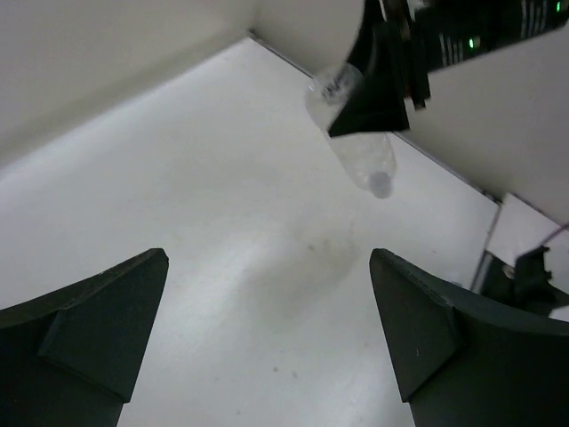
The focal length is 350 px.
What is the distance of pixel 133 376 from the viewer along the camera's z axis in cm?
11.4

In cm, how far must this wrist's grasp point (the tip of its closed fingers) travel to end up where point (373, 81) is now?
21.9

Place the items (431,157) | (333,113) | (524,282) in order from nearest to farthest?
1. (333,113)
2. (524,282)
3. (431,157)

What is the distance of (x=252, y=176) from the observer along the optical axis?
2.052ft

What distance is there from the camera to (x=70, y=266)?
472 millimetres

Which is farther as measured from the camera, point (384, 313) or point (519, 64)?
point (519, 64)

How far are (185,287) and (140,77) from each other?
1.394 ft

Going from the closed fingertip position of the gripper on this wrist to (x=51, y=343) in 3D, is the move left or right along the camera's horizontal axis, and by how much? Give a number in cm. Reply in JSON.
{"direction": "left", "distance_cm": 4.4}

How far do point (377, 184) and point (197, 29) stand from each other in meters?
0.525

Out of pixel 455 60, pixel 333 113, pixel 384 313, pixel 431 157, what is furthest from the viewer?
pixel 431 157

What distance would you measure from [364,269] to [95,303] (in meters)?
0.533

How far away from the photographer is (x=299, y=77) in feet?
2.637

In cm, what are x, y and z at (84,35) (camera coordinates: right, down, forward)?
(-30.4, -27.6, 51.9)

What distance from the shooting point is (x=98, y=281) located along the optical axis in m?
0.101

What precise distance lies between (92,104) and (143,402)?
19.43 inches

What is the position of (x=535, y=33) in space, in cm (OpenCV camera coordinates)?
(19.4, -14.4, 26.9)

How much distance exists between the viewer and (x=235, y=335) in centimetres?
48.1

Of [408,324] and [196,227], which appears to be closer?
[408,324]

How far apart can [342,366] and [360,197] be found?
1.013 feet

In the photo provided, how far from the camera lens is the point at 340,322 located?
0.529 m

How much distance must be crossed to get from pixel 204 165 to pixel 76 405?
55.3cm

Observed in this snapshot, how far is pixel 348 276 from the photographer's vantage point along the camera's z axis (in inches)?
22.55

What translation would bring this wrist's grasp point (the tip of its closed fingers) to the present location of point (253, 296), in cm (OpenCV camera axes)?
(-4.3, 10.0, 36.6)

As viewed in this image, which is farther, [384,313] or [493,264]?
[493,264]

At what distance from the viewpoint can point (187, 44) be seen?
717 millimetres

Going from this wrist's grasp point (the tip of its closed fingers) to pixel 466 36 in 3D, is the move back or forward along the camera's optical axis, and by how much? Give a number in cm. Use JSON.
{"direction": "forward", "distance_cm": 12.6}

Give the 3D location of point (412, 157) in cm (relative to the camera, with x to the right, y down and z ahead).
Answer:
(27.5, -13.5, 76.0)
